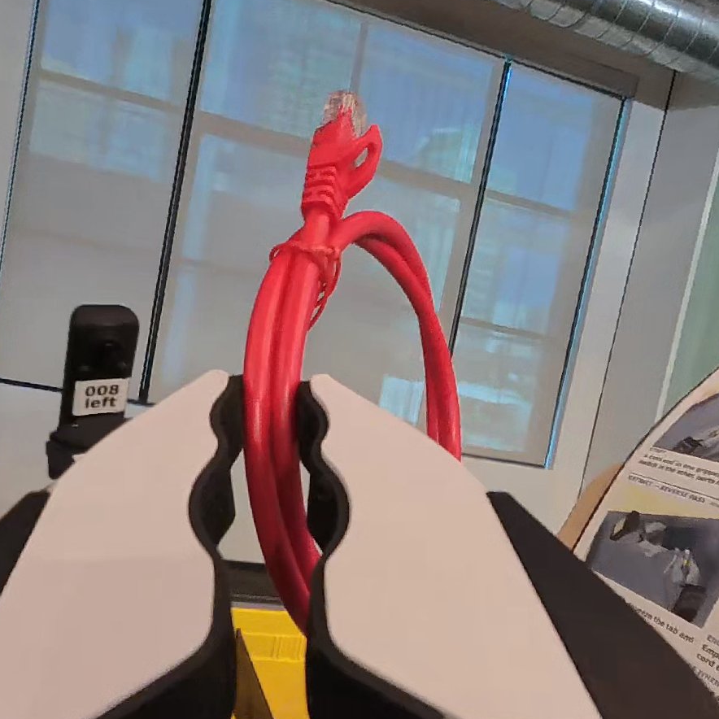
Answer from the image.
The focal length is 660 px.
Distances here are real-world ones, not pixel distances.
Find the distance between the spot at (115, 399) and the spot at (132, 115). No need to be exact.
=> 2.9 metres
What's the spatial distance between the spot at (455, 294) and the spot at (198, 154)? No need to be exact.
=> 1.5 metres
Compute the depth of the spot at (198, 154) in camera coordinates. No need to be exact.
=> 3.1 metres
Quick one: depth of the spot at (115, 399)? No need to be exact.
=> 0.5 metres
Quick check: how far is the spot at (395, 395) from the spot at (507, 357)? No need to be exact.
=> 0.7 metres
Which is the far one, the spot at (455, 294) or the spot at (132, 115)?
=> the spot at (455, 294)
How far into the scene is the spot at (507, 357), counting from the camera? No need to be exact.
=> 3.7 metres
